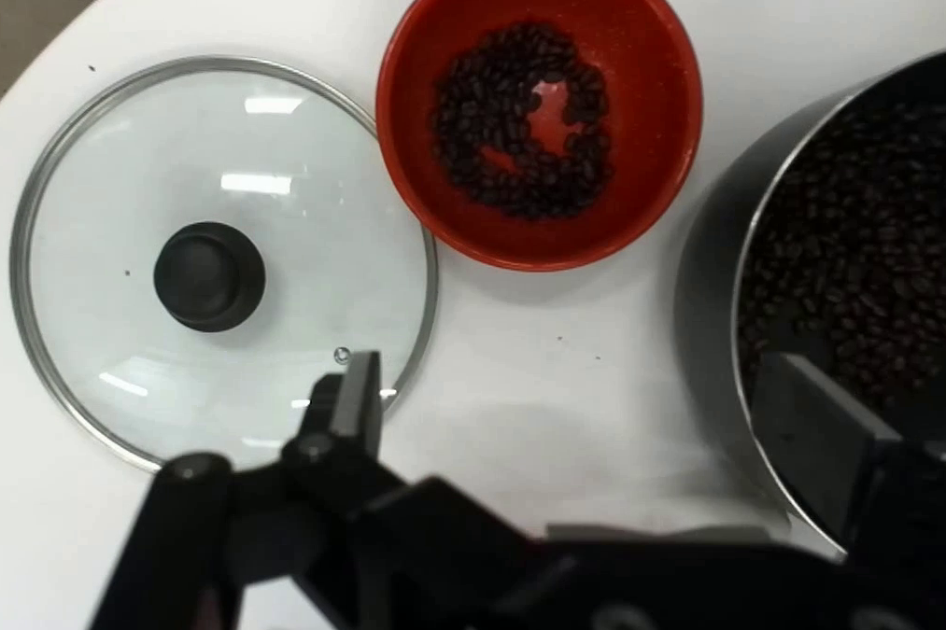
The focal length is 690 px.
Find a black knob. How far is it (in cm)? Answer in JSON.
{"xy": [209, 269], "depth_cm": 34.7}
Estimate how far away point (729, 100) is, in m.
0.387
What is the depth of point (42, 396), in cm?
40.7
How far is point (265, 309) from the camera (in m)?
0.400
